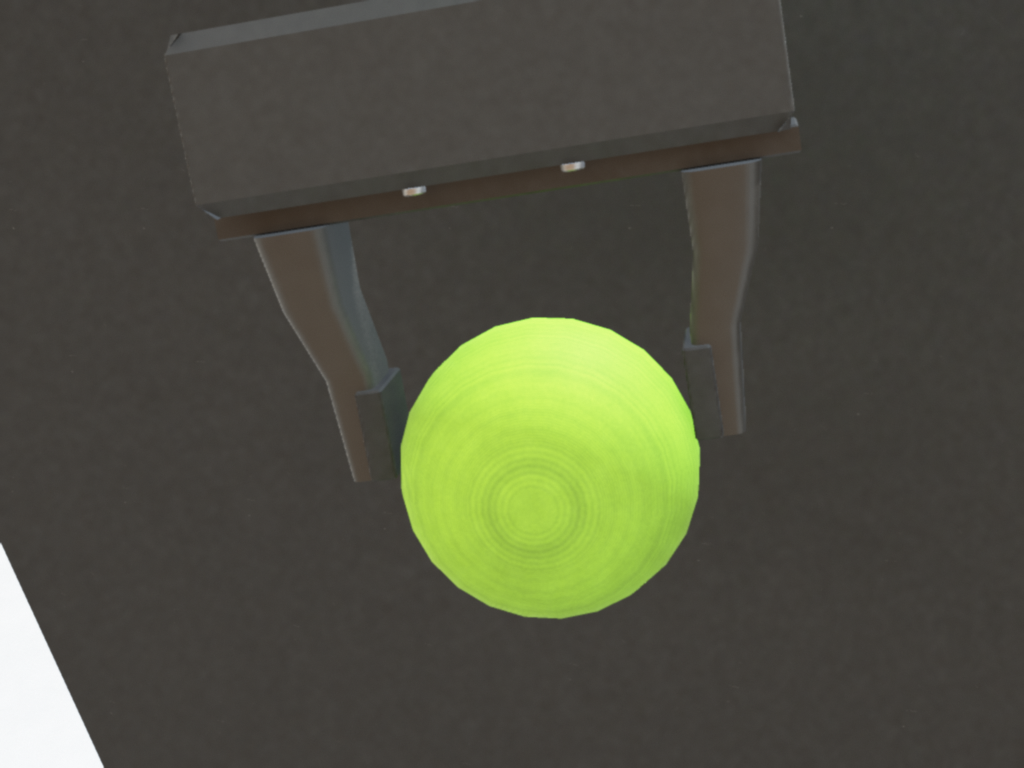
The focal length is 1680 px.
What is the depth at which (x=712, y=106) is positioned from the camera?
1.104ft

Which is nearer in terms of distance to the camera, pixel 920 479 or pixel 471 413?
pixel 471 413

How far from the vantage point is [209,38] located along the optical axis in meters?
0.349

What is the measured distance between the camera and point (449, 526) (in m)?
0.354

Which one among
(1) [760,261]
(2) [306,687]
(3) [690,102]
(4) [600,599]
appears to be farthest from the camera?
(2) [306,687]

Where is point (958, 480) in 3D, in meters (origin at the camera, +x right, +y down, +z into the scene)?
(0.133, 0.029, 0.501)

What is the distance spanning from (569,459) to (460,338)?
0.710 ft

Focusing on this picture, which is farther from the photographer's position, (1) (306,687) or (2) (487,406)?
(1) (306,687)

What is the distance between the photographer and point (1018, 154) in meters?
0.438

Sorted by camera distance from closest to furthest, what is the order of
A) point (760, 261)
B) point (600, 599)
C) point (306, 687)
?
point (600, 599) → point (760, 261) → point (306, 687)

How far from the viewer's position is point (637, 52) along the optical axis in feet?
1.102

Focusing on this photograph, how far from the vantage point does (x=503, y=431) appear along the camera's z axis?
346 mm

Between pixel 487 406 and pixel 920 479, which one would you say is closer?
pixel 487 406

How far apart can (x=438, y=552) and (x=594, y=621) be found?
9.79 inches

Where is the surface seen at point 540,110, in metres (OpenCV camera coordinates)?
(0.006, -0.056, 0.341)

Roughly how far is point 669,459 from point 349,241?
9.0 cm

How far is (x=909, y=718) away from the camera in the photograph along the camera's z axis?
56.1cm

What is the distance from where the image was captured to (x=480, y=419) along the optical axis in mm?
349

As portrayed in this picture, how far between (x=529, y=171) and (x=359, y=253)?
0.206 meters

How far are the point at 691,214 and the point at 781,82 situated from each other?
3.4cm

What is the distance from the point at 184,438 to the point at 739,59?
36.6 cm

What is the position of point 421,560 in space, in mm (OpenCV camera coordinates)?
(-34, 66, 624)

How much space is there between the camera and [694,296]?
0.357 meters
